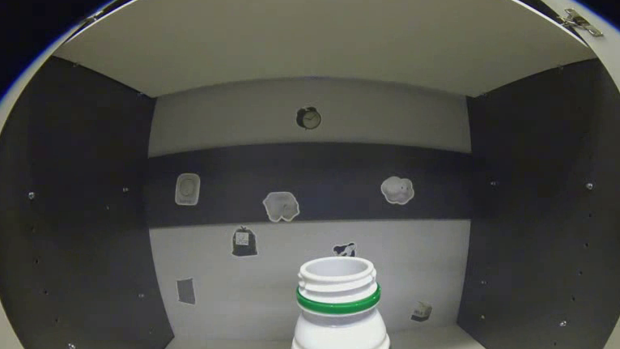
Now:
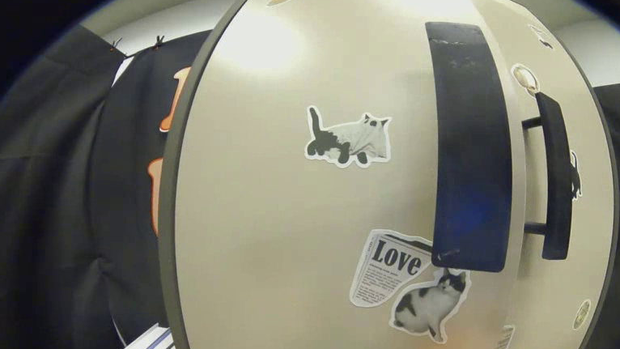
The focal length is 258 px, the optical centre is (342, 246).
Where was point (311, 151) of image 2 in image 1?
out of view
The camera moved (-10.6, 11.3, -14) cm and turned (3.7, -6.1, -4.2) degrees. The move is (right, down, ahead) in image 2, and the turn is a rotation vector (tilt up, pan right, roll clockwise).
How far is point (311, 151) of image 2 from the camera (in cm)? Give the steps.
Match in image 1: out of view, so can't triangulate
Depth ≈ 14.4 cm
